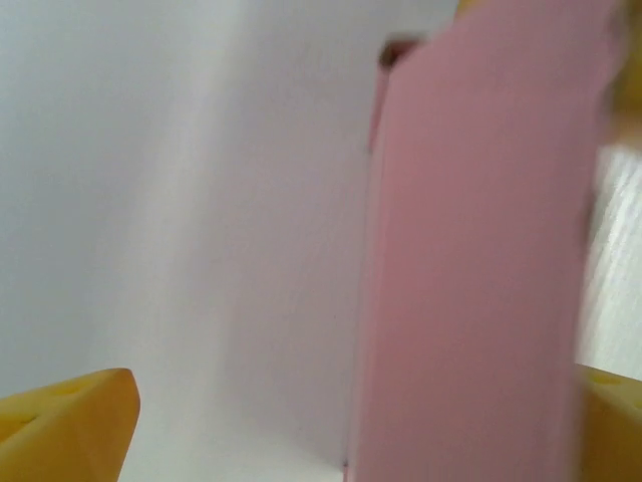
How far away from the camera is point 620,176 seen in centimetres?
16.4

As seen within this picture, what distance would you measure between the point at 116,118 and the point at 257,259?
0.306 ft

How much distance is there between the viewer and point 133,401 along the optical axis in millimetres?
94

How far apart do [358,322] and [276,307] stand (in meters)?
0.038

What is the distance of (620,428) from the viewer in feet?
0.215

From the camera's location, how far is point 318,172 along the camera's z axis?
0.176 m

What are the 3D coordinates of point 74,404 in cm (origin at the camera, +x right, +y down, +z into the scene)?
(-4.6, 3.1, 7.4)

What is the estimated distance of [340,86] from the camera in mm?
172

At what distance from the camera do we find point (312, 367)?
18.2 centimetres

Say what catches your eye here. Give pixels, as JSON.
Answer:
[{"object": "paper box", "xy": [471, 281]}]

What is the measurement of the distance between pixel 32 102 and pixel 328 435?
8.29 inches

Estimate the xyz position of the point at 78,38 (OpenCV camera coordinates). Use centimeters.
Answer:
(-11.2, -9.4, 18.2)

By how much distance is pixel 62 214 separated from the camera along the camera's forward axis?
0.188m

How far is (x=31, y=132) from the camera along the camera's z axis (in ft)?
0.612

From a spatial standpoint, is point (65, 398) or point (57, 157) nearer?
point (65, 398)

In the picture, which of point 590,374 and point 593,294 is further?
point 593,294

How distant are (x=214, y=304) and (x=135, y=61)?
118 millimetres
